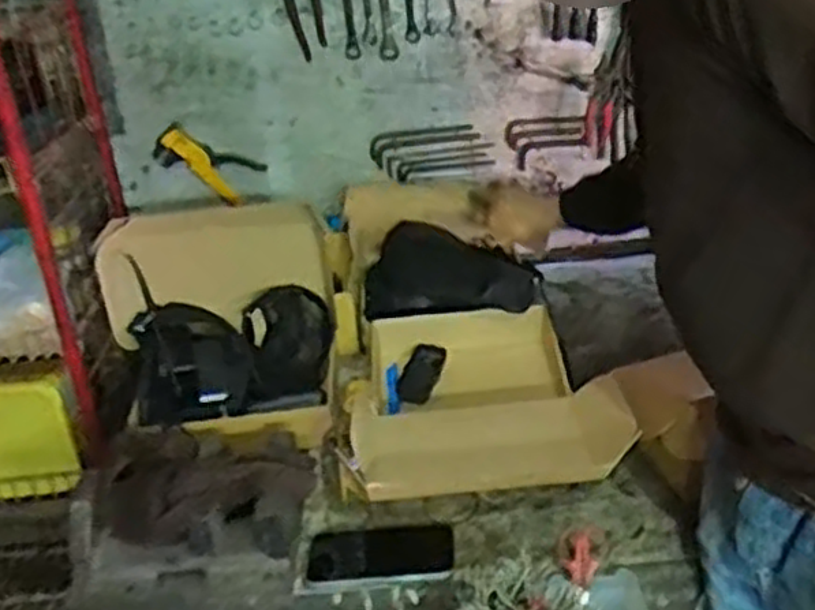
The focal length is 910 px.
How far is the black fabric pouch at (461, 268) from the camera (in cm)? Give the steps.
Edge pixels: (364, 288), (543, 278)
True span across the line of sight ~ 27.9 cm
Apparent span = sqrt((543 - 364)**2 + (288 - 278)**2) = 179 px
Distance from the camera = focal length * true span / apparent span = 910 * 27.9 / 179 = 141.8 cm
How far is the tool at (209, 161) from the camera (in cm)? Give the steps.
Edge pixels: (168, 126), (266, 172)
True span across the line of sight ~ 17.5 cm
Apparent span = sqrt((266 - 168)**2 + (172 - 126)**2) = 108 px
Distance from the camera = focal length * true span / apparent span = 910 * 17.5 / 108 = 147.5 cm
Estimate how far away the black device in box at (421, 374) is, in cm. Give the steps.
Edge pixels: (433, 344), (407, 404)
True span across the line of sight ~ 9.7 cm
Apparent span = sqrt((433 - 407)**2 + (404 - 344)**2) = 65 px
Distance from the camera = focal length * true span / apparent span = 910 * 9.7 / 65 = 135.8 cm
